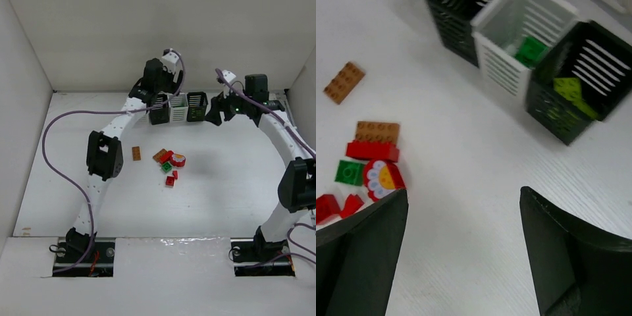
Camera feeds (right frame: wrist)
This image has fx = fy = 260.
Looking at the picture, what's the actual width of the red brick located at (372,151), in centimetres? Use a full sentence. The span of the red brick located at (372,151) from edge to edge is 2.4 centimetres.
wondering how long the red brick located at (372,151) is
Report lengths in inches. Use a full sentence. Based on the photo, the length of the red brick located at (372,151) is estimated at 2.7 inches.
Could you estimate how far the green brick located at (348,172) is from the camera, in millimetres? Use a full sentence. The camera is separated from the green brick located at (348,172) by 358 millimetres.
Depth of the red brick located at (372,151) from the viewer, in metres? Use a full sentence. The camera sees the red brick located at (372,151) at a depth of 0.344 metres.
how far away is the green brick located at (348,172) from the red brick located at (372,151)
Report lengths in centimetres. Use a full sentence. The Euclidean distance from the red brick located at (372,151) to the green brick located at (348,172) measures 5.1 centimetres.
